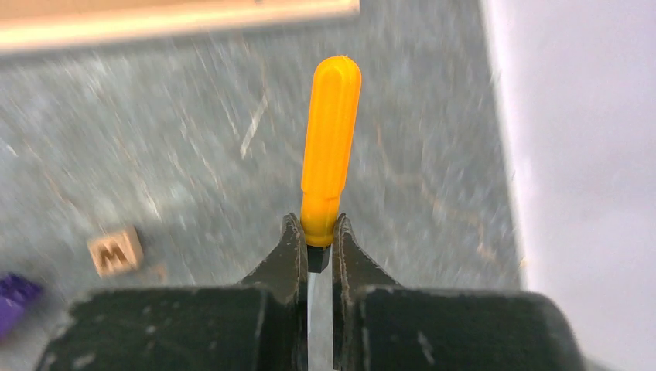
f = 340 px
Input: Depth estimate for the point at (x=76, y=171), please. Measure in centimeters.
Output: 28.5 cm
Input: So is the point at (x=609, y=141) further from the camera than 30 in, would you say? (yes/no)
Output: no
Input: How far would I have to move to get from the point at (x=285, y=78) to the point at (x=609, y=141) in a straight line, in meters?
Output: 0.344 m
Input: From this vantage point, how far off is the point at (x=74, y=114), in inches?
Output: 11.1 in
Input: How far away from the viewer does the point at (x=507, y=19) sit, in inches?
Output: 16.2 in
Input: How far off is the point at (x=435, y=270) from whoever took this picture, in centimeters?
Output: 42.7 cm
